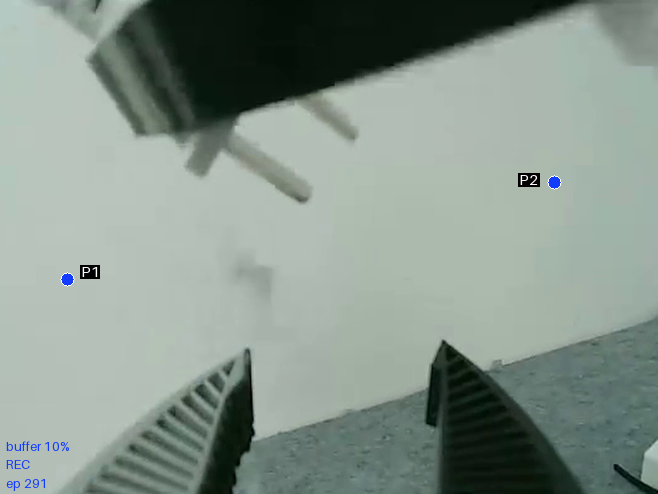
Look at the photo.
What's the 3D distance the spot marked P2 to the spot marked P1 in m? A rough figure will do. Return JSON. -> {"value_m": 0.52}
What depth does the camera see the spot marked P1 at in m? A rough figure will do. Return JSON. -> {"value_m": 0.48}
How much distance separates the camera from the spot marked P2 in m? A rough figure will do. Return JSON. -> {"value_m": 0.65}
